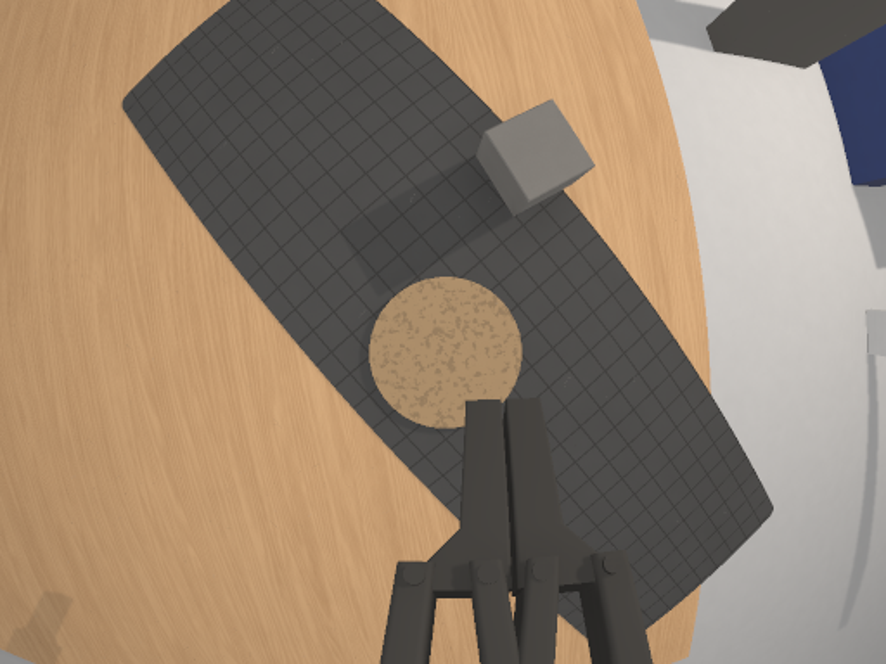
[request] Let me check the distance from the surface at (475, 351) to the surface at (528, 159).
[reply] Roughly 12.6cm.
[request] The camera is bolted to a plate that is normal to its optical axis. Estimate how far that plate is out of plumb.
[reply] Roughly 86°.
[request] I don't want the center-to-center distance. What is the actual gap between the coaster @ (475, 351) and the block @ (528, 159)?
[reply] Roughly 5.2cm.
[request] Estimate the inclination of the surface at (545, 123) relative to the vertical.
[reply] Roughly 90°.
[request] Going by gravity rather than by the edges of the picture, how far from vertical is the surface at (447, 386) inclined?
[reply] Roughly 90°.
